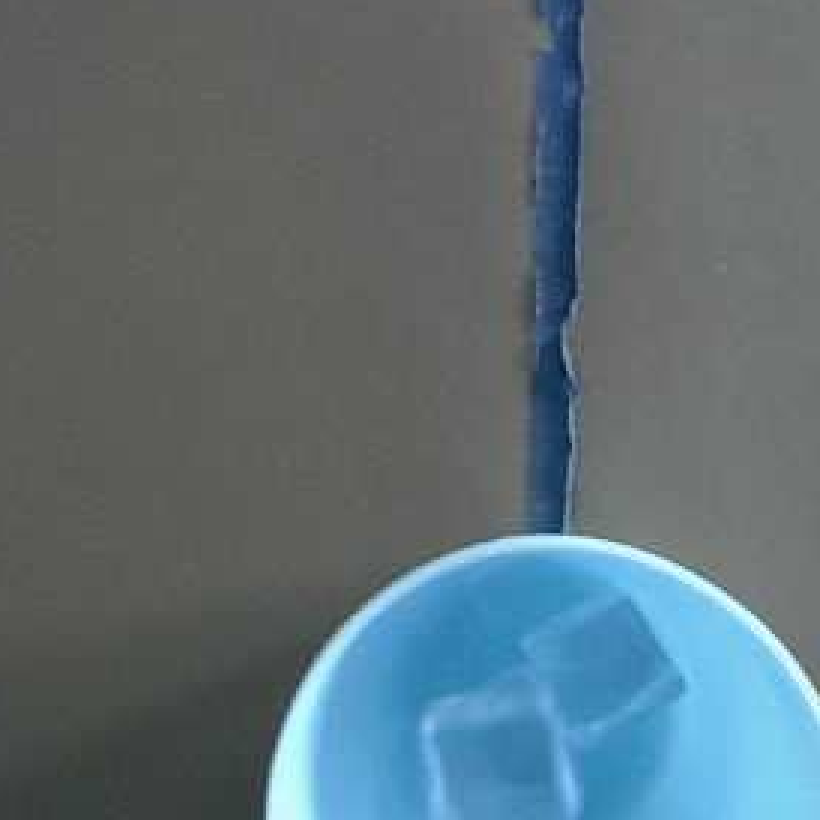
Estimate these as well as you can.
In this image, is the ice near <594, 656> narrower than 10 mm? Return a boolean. False
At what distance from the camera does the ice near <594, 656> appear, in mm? 253 mm from the camera.
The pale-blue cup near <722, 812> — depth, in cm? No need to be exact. About 23 cm.
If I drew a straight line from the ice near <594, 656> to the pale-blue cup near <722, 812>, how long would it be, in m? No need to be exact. roughly 0.04 m
